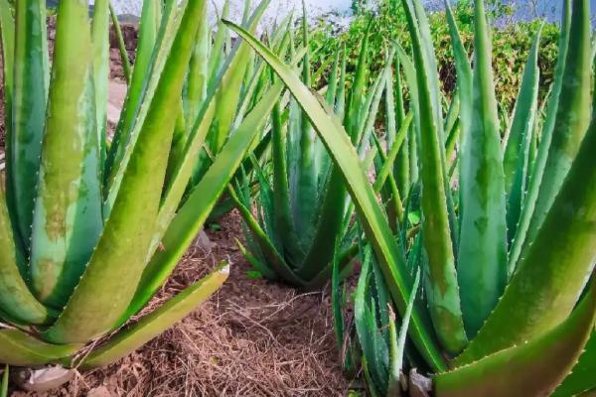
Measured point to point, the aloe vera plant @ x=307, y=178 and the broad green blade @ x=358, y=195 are 18.6 inches apart.
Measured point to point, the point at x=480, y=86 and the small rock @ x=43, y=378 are 30.5 inches apart.
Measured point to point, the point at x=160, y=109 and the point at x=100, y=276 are 9.5 inches apart.
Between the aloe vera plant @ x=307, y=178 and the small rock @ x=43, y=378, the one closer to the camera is the small rock.
